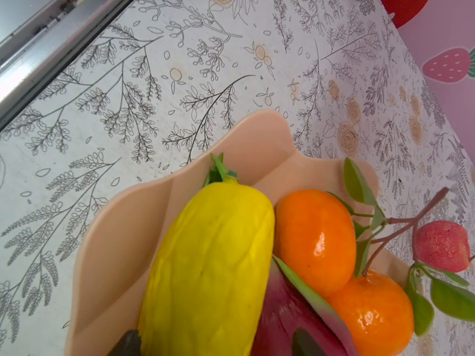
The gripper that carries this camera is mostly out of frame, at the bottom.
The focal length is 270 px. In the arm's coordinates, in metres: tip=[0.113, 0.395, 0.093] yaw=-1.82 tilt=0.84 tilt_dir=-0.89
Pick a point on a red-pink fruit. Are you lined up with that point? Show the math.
Red-pink fruit: pixel (441, 238)
Where the gripper would land if it went straight down: (213, 345)
Offset right in the picture ≈ 0.348 m
Offset up in the picture ≈ 0.037 m
Picture right, in the arm's axes = (cos(yaw), sin(yaw)) = (cos(-1.82), sin(-1.82)) = (-0.247, -0.969)
Picture up, in the arm's axes = (-sin(yaw), cos(yaw)) = (0.969, -0.247)
Move = offset right * picture right + offset up * picture up = 0.348 * (-0.247, -0.969) + 0.037 * (0.969, -0.247) = (-0.050, -0.346) m
Goal = tip + move = (0.113, 0.395) + (-0.050, -0.346) = (0.063, 0.049) m
Length of the move = sqrt((-0.050)^2 + (-0.346)^2) = 0.350 m
Lined up (within 0.02 m)? 0.350 >= 0.02, so no
